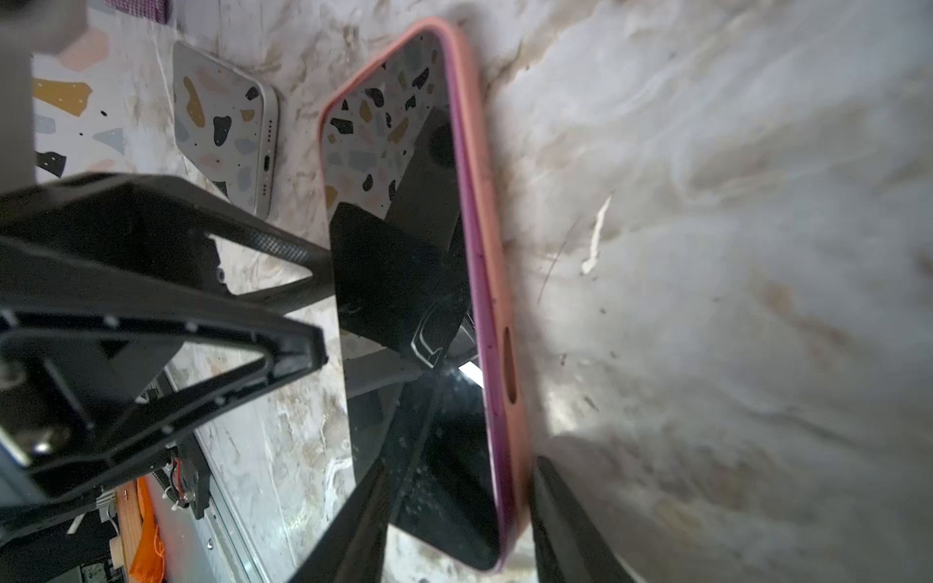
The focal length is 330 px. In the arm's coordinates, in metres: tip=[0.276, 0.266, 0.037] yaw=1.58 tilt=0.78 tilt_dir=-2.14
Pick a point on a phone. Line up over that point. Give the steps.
Phone: pixel (404, 282)
Going straight down, the gripper lands at: (458, 474)
Error right in the picture ≈ -0.022 m
Error up in the picture ≈ 0.052 m
Picture right, in the arm's axes = (cos(yaw), sin(yaw)) = (cos(1.58), sin(1.58)) = (-0.009, 1.000)
Picture up, in the arm's axes = (-sin(yaw), cos(yaw)) = (-1.000, -0.009)
Move = error right · picture right + error up · picture up = -0.022 · (-0.009, 1.000) + 0.052 · (-1.000, -0.009) = (-0.052, -0.022) m
Goal = tip + move = (0.276, 0.266) + (-0.052, -0.022) = (0.224, 0.244) m
Distance to move = √((-0.052)² + (-0.022)²) = 0.056 m
Lined up to begin with (within 0.02 m)? 0.056 ≥ 0.02, so no
